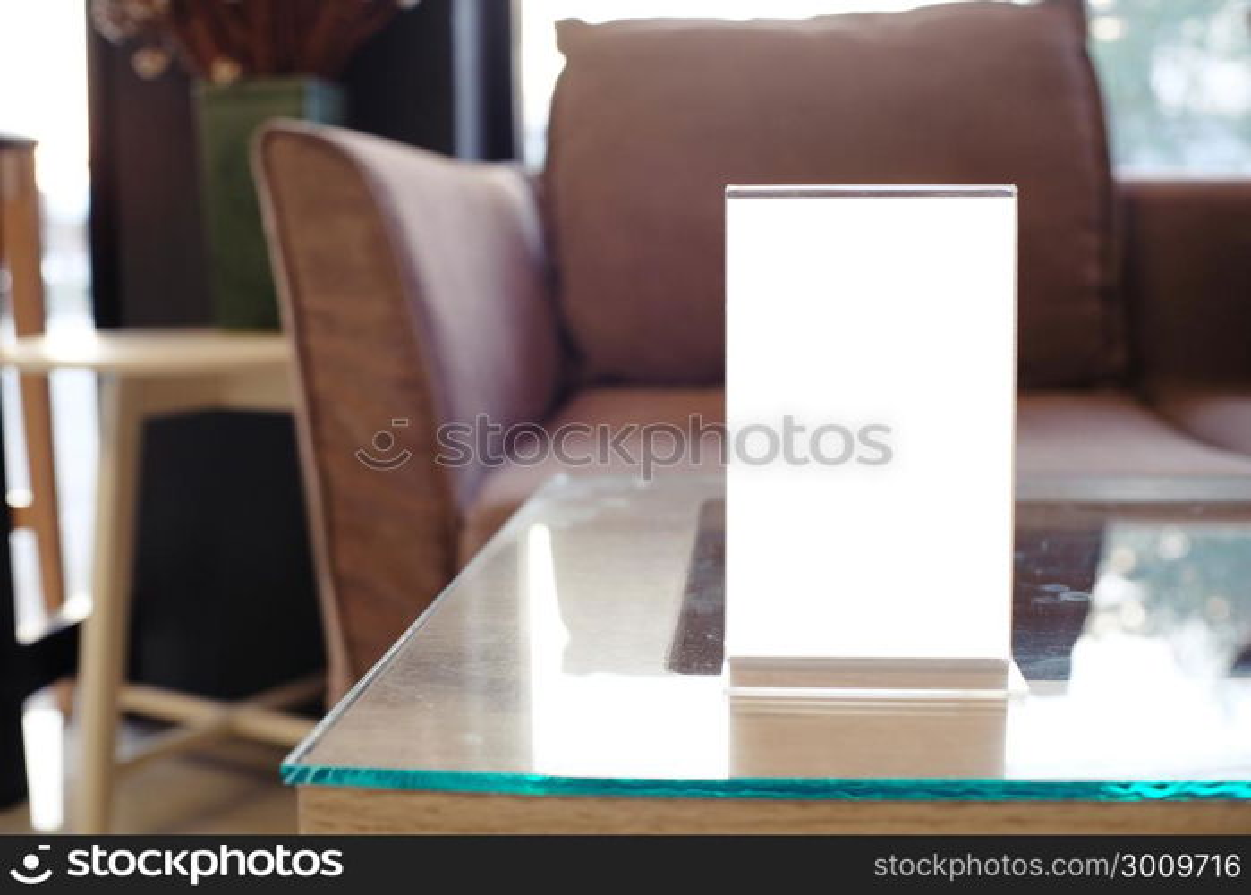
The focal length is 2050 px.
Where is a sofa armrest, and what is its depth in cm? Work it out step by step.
Location: (399, 353)
Opposite edges: (357, 675), (405, 149)
Apparent size = √((405 − 357)² + (675 − 149)²) = 528 px
Physical size ≈ 46.0 cm
Distance from the camera = focal length × physical size / apparent size = 2050 × 46.0 / 528 = 178.6 cm
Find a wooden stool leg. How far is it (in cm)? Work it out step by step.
Location: (108, 598)
Opposite edges: (90, 831), (126, 380)
Apparent size = √((126 − 90)² + (831 − 380)²) = 452 px
Physical size ≈ 44.7 cm
Distance from the camera = focal length × physical size / apparent size = 2050 × 44.7 / 452 = 202.7 cm
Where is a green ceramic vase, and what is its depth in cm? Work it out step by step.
Location: (238, 187)
Opposite edges: (226, 328), (263, 77)
Apparent size = √((263 − 226)² + (328 − 77)²) = 254 px
Physical size ≈ 27.9 cm
Distance from the camera = focal length × physical size / apparent size = 2050 × 27.9 / 254 = 225.2 cm
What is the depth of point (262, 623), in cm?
256.9
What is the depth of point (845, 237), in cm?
111.2
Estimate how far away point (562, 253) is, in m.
2.173
